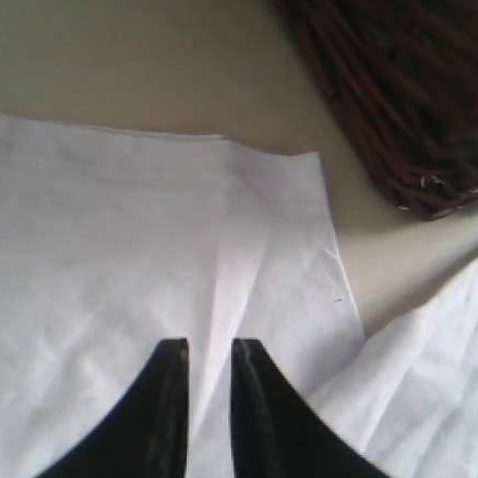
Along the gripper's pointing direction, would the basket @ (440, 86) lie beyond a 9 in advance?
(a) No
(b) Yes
a

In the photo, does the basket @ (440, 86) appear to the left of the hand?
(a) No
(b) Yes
a

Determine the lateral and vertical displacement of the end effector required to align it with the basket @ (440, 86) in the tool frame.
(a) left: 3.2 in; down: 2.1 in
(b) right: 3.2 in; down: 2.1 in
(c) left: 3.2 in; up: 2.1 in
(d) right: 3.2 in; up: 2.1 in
d

